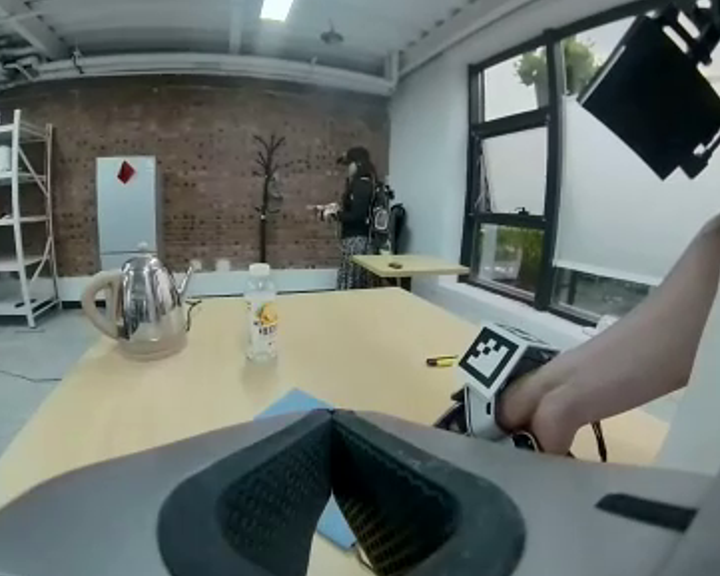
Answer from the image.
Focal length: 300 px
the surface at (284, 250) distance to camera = 3.285 m
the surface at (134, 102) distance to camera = 2.234 m
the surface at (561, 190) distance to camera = 2.008 m
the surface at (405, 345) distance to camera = 0.719 m
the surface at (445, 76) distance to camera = 2.477 m
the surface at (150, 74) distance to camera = 2.218 m
